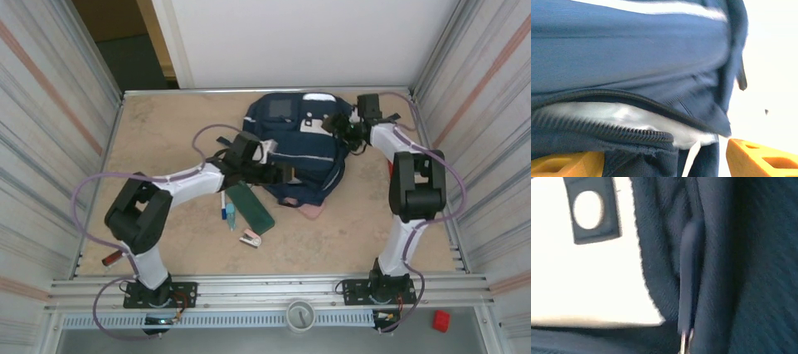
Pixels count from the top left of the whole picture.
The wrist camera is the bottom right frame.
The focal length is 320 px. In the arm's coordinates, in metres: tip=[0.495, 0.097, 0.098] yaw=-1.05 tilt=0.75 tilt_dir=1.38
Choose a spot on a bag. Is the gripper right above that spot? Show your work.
Bag: pixel (786, 245)
Spot straight below the gripper: (674, 332)
Gap right in the picture: about 0.036 m
Gap up in the picture: about 0.031 m
Picture right, in the arm's axes = (cos(yaw), sin(yaw)) = (cos(-1.05), sin(-1.05)) = (0.498, -0.867)
Picture up, in the arm's axes = (-sin(yaw), cos(yaw)) = (0.867, 0.498)
Move = gap right * picture right + gap up * picture up = 0.036 * (0.498, -0.867) + 0.031 * (0.867, 0.498) = (0.045, -0.016) m
Goal = tip + move = (0.495, 0.097) + (0.045, -0.016) = (0.540, 0.081) m
Distance to move = sqrt(0.045^2 + (-0.016)^2) = 0.048 m
Lined up (within 0.02 m)? 0.048 >= 0.02, so no
